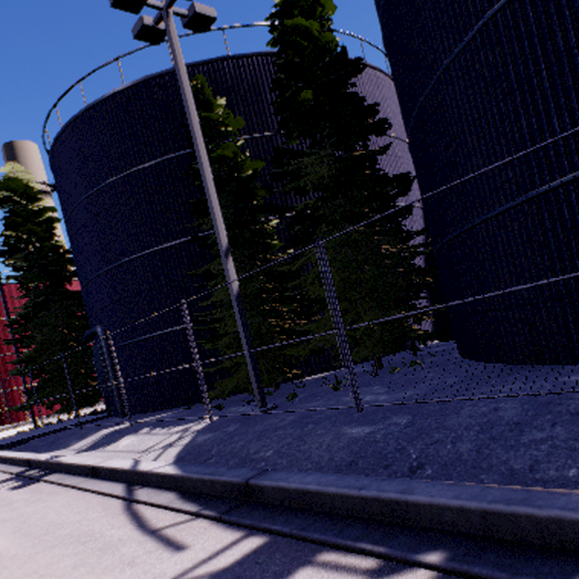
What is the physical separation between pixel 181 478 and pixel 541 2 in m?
8.68

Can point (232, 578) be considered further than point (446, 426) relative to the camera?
No

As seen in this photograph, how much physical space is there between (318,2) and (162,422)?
13.6 m

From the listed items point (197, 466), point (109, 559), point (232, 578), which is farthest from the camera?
point (197, 466)

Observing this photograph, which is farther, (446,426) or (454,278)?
(454,278)

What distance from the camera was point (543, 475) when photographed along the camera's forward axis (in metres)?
4.22

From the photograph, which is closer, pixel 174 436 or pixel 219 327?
pixel 174 436

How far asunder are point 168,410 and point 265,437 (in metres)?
11.2

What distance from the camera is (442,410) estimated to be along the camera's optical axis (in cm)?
687

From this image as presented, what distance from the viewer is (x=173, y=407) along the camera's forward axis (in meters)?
19.1

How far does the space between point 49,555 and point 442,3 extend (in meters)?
10.8

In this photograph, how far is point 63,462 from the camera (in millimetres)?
10442

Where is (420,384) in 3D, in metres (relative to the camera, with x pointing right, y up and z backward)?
(2.74, -2.00, -9.77)

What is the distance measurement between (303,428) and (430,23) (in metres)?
8.32

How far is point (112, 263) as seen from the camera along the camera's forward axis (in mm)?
20574

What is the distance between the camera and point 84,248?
866 inches

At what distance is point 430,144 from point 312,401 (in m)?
6.48

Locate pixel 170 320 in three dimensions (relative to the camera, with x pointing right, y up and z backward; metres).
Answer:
(-4.43, -1.27, -19.07)

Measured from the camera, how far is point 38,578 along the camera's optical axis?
4.70 meters

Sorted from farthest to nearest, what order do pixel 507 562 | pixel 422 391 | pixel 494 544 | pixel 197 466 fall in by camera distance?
pixel 422 391
pixel 197 466
pixel 494 544
pixel 507 562

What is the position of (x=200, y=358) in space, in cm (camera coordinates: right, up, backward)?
(-325, -268, -1860)

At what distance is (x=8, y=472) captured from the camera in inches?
506

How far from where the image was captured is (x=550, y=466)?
14.2 feet
